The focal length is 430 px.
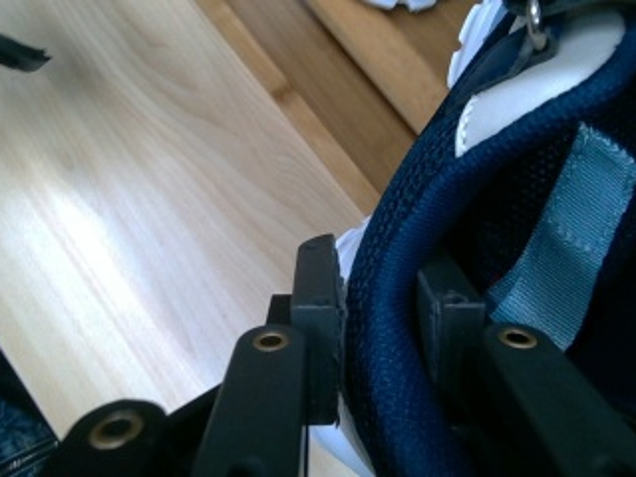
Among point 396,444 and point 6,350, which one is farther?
point 6,350

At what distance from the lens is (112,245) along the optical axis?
0.372 metres

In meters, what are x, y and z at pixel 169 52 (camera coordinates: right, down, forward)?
(-0.136, -0.171, 0.400)

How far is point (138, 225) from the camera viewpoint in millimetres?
374

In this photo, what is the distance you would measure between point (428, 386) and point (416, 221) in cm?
3.0

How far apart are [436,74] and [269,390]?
171 mm

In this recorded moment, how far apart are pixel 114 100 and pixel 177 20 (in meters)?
0.096

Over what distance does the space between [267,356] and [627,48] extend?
8.4cm

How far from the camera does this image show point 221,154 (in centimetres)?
38.4

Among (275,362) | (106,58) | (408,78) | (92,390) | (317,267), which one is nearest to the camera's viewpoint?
(275,362)

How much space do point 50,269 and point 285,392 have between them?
37.9 cm

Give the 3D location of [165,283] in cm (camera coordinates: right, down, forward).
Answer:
(-12.7, 3.8, 36.6)

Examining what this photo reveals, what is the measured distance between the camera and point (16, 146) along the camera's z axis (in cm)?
38.6

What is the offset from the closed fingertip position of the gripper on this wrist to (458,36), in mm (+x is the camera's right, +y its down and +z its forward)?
(51, -98, 82)

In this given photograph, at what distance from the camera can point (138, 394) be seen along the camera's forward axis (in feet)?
1.155

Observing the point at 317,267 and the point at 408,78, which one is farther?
the point at 408,78

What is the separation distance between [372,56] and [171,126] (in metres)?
0.252

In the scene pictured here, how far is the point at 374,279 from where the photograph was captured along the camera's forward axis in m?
0.085

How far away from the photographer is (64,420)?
13.75 inches

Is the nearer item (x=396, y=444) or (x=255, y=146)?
(x=396, y=444)

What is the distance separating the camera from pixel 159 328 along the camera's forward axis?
1.182ft

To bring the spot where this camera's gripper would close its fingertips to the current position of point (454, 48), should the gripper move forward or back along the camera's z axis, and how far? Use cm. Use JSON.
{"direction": "forward", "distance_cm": 8.1}

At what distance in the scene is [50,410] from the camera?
0.350 metres

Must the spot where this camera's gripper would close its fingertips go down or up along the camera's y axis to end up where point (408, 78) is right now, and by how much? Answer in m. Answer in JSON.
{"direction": "up", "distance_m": 0.077}

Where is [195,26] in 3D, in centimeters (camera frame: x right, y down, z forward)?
(-11.4, -19.7, 40.4)

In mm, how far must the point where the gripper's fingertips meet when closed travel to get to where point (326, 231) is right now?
261

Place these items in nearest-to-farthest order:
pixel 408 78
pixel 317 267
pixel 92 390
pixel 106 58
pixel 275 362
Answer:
pixel 275 362 < pixel 317 267 < pixel 408 78 < pixel 92 390 < pixel 106 58
